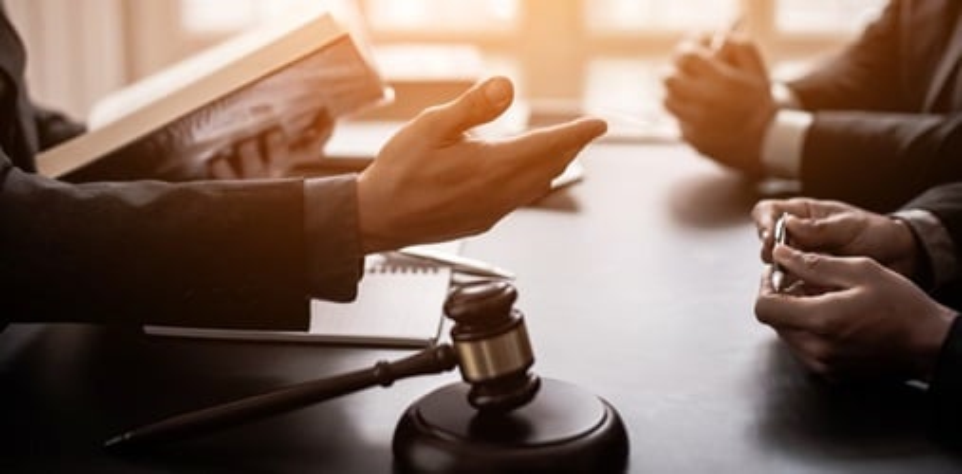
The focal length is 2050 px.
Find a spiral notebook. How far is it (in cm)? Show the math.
Position in the image: (372, 313)
Edge pixels: (148, 332), (448, 283)
Size in pixels = sqrt((448 - 148)**2 + (332 - 283)**2) = 304 px
Real size ~ 21.2 cm
Distance = focal length * real size / size in pixels = 2050 * 21.2 / 304 = 143.0 cm
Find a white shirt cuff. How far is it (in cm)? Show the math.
Position in the image: (784, 143)
Edge pixels: (777, 177), (794, 110)
Size in pixels = sqrt((794 - 777)**2 + (177 - 110)**2) = 69 px
Real size ~ 6.5 cm
Distance = focal length * real size / size in pixels = 2050 * 6.5 / 69 = 193.1 cm
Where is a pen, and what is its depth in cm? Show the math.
Position in the image: (458, 262)
Edge pixels: (401, 249), (513, 275)
Size in pixels = sqrt((513 - 401)**2 + (275 - 249)**2) = 115 px
Real size ~ 8.7 cm
Distance = focal length * real size / size in pixels = 2050 * 8.7 / 115 = 155.1 cm
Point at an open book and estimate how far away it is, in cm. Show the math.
Position in the image: (221, 103)
Edge pixels: (38, 167), (361, 54)
Size in pixels = sqrt((361 - 38)**2 + (167 - 54)**2) = 342 px
Real size ~ 25.8 cm
Distance = focal length * real size / size in pixels = 2050 * 25.8 / 342 = 154.6 cm
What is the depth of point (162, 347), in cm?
137.8
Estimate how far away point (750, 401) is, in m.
1.29
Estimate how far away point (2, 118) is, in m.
1.49
